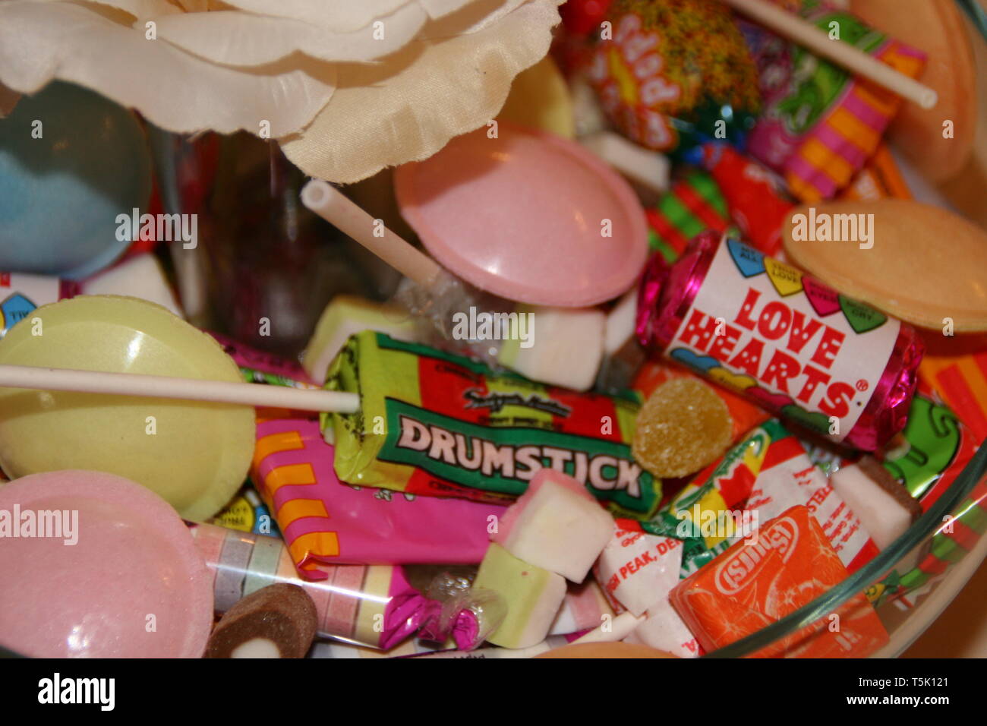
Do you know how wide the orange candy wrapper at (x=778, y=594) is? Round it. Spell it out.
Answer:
Two centimetres
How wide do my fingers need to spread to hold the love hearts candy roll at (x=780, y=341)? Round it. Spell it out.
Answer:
Two centimetres
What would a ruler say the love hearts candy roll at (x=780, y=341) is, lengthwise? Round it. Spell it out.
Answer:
Four centimetres
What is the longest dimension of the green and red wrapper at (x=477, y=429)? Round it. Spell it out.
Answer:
Four centimetres
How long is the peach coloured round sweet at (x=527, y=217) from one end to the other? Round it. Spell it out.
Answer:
Three centimetres
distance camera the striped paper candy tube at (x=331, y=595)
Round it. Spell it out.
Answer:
Seventeen centimetres
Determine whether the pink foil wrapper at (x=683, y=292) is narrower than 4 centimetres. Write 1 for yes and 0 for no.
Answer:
1
